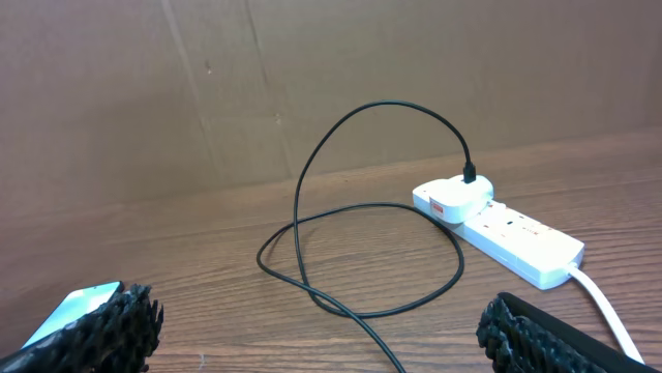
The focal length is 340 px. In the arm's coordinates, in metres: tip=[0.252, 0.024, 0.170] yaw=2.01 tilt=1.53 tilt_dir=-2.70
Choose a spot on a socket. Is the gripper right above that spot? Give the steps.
Socket: at (513, 235)
Spot straight below the gripper: below the picture
Error right in the picture ≈ 0.161 m
Error up in the picture ≈ 0.216 m
Picture right, in the arm's axes = (cos(yaw), sin(yaw)) = (cos(2.01), sin(2.01)) = (-0.425, 0.905)
Picture up, in the arm's axes = (-sin(yaw), cos(yaw)) = (-0.905, -0.425)
Move = error right * picture right + error up * picture up = 0.161 * (-0.425, 0.905) + 0.216 * (-0.905, -0.425) = (-0.264, 0.054) m
Goal = tip + move = (0.252, 0.024) + (-0.264, 0.054) = (-0.012, 0.078) m
Distance to move = sqrt((-0.264)^2 + 0.054^2) = 0.269 m
Lined up (within 0.02 m)? 0.269 >= 0.02, so no
